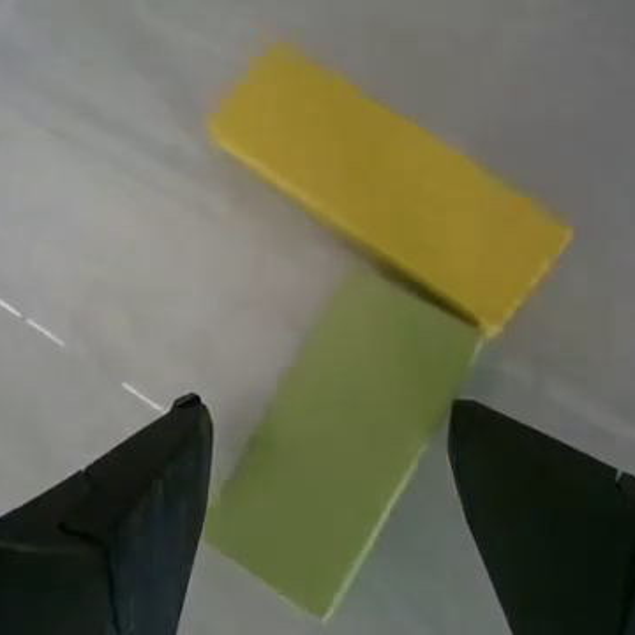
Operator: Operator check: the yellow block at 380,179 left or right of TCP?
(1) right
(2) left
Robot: 1
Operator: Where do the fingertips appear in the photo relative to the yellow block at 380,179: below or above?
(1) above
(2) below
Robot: 2
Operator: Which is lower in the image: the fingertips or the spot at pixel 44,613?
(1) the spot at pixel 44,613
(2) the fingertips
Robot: 1
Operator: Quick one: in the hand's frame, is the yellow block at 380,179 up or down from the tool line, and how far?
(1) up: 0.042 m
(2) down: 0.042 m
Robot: 1
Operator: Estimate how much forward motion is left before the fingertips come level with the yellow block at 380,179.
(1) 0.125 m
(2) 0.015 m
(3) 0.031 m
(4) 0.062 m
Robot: 3
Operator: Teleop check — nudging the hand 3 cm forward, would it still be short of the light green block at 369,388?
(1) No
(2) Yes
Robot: 1
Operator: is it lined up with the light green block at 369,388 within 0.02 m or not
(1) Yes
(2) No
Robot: 1
